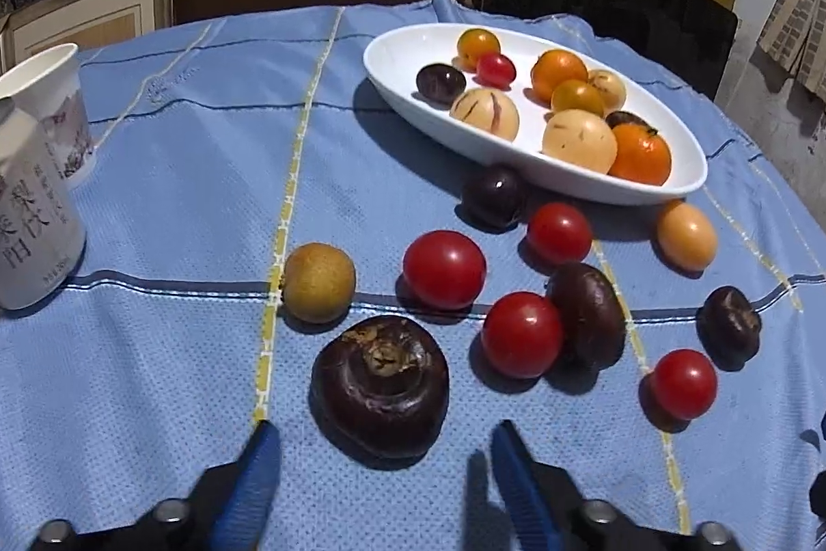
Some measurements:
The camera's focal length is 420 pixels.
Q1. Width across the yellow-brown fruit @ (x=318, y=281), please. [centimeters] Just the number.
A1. 2.6

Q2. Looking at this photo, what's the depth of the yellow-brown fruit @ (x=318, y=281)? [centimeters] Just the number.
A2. 14.4

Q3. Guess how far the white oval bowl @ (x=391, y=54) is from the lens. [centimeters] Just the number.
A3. 26.5

